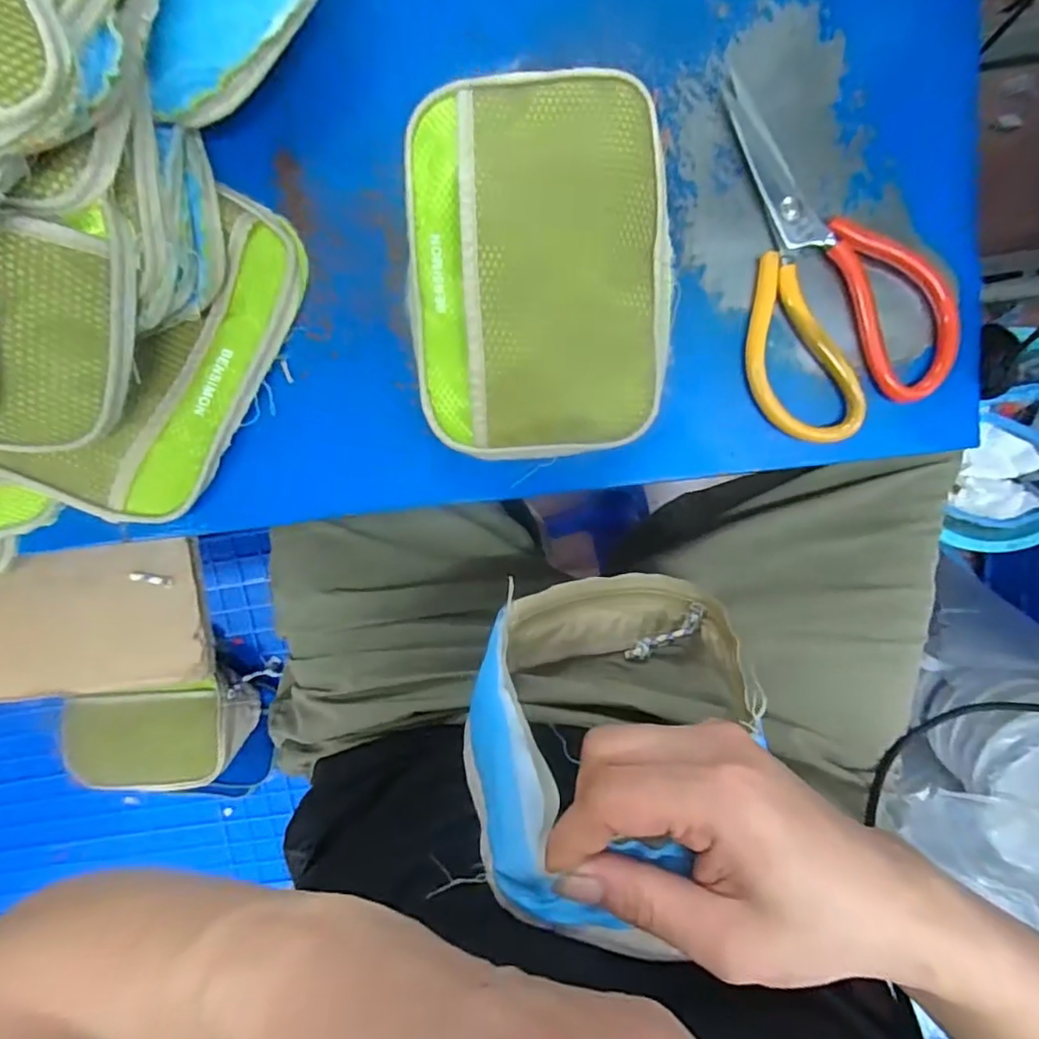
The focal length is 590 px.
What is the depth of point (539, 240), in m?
0.302
